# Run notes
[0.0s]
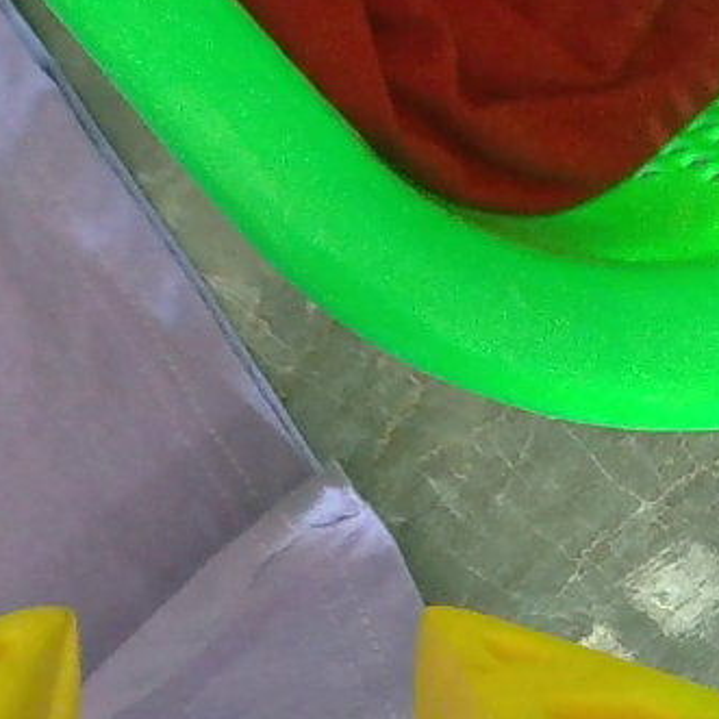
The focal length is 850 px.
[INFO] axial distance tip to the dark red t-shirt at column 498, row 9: 11 centimeters.
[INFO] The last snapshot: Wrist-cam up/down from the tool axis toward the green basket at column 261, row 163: Up.
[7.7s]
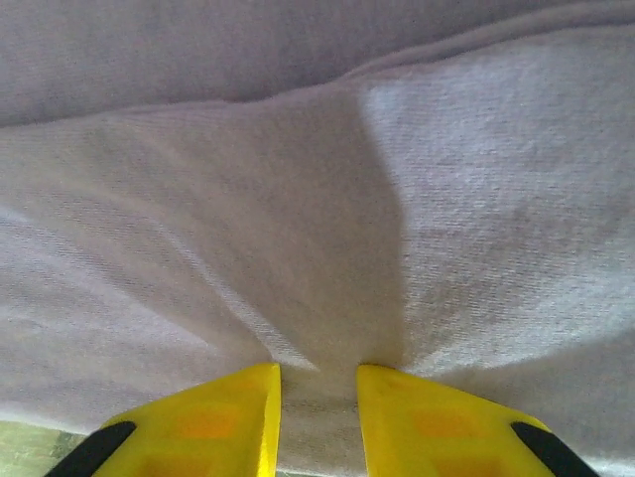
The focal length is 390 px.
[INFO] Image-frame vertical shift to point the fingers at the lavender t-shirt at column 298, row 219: Up.
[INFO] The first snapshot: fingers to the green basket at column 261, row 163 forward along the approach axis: 3 centimeters.
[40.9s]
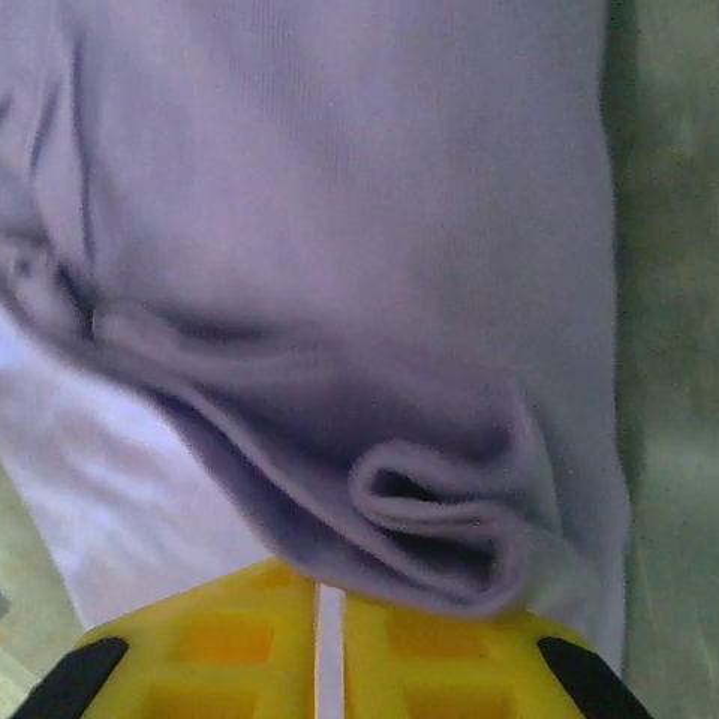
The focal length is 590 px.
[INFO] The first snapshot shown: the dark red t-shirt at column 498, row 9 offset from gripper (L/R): 5 centimeters to the right.
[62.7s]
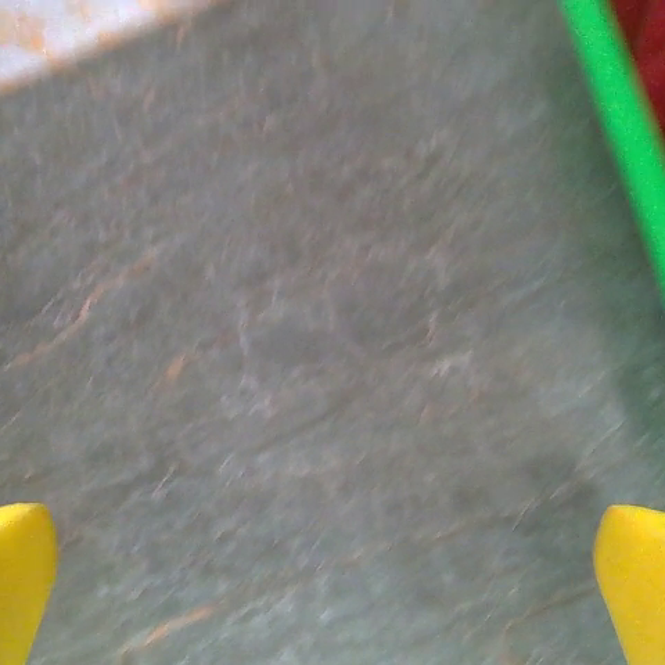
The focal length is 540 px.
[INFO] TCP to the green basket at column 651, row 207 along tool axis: 15 centimeters.
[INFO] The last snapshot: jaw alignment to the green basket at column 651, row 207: 14 centimeters to the right; 2 centimeters up.
